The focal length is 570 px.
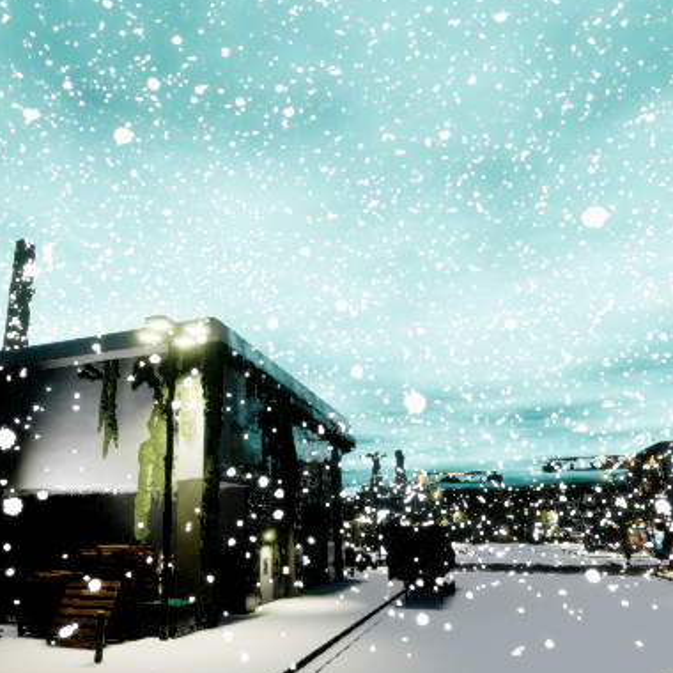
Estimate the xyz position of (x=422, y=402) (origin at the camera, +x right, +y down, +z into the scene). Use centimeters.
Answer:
(50, 44, 362)

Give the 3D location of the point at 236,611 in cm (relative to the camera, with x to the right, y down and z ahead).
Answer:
(-399, 1087, 2100)

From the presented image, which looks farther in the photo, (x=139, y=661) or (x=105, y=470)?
(x=105, y=470)

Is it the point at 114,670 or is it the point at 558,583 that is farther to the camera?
the point at 558,583

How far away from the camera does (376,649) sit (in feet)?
53.9

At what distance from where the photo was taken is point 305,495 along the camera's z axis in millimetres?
31716

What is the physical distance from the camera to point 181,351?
2061 centimetres

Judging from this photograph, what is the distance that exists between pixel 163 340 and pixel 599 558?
68120mm

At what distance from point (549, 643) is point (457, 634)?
7366 millimetres

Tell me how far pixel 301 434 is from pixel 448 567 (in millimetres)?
10799

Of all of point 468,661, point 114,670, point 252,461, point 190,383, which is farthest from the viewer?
point 252,461

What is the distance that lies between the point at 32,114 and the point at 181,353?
13.6 metres

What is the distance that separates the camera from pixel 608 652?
16769 mm

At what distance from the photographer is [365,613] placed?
21.5 metres

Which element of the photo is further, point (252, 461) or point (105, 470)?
point (252, 461)

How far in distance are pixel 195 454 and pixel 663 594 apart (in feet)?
90.9

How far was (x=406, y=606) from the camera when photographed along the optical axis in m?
26.0

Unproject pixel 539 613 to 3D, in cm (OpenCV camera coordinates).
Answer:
(824, 1173, 2435)

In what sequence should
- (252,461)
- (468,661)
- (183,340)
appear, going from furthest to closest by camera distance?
(252,461)
(183,340)
(468,661)

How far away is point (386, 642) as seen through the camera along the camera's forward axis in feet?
57.5

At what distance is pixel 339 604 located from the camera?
2419 centimetres

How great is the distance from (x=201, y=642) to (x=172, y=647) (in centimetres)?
105

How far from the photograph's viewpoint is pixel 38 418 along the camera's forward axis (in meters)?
21.9
